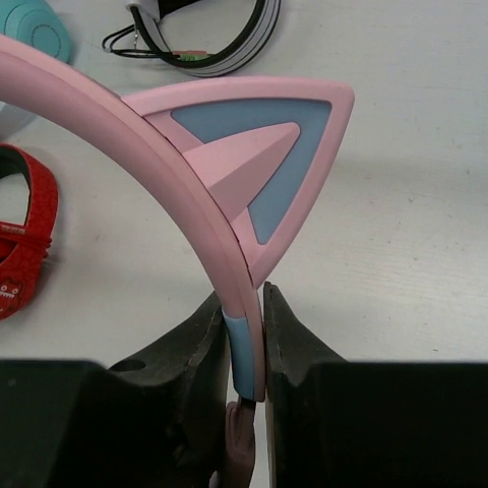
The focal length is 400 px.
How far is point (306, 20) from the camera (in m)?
0.38
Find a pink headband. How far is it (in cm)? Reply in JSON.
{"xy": [207, 177], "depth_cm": 9.3}
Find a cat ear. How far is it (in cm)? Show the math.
Position in the image: (259, 139)
Endpoints: (203, 183), (343, 85)
Apparent span = sqrt((343 - 203)^2 + (183 - 85)^2) = 171 px
Physical span: about 3.9 cm
Depth = focal length * physical span / apparent span = 400 * 3.9 / 171 = 9.1 cm
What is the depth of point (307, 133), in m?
0.09
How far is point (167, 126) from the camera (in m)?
0.09
